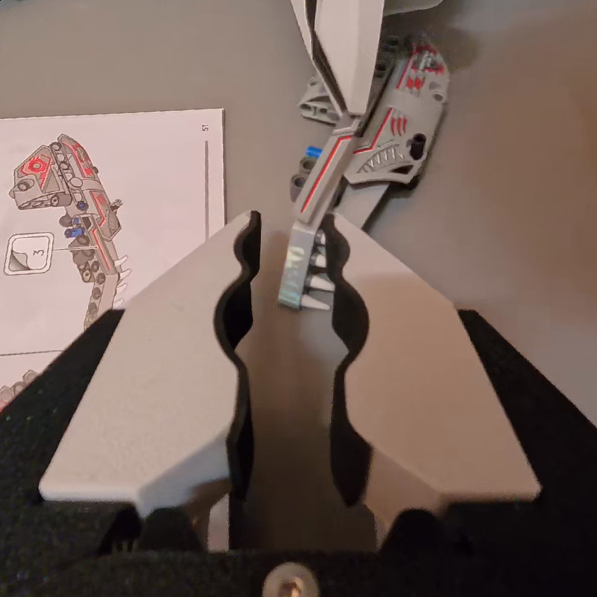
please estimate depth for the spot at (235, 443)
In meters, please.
0.072 m, roughly.
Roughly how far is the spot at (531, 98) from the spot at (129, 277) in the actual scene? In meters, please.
About 0.183 m.
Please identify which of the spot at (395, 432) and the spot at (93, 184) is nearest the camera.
It looks like the spot at (395, 432) is nearer.
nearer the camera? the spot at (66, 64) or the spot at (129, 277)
I'd say the spot at (129, 277).
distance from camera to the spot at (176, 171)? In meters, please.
That's 0.183 m.
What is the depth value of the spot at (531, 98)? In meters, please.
Somewhere near 0.201 m.
